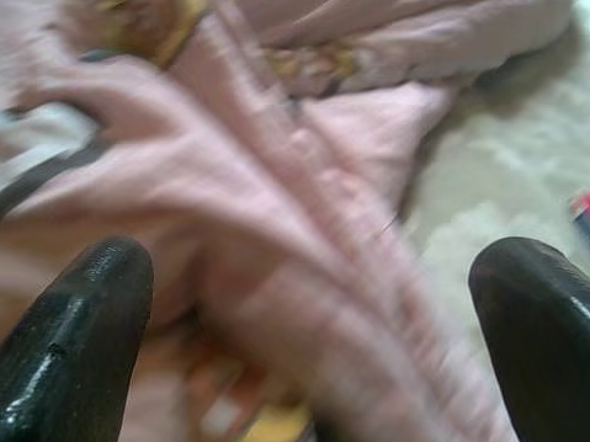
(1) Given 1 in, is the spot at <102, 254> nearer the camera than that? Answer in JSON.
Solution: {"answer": false}
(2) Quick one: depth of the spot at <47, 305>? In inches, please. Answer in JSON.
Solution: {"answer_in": 2.7}
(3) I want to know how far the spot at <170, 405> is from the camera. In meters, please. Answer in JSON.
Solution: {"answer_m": 0.165}
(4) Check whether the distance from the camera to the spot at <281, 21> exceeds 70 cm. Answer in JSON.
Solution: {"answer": false}
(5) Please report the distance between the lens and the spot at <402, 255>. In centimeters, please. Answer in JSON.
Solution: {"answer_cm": 25.5}
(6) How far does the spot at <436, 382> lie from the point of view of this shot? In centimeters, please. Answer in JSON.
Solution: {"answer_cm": 21.8}
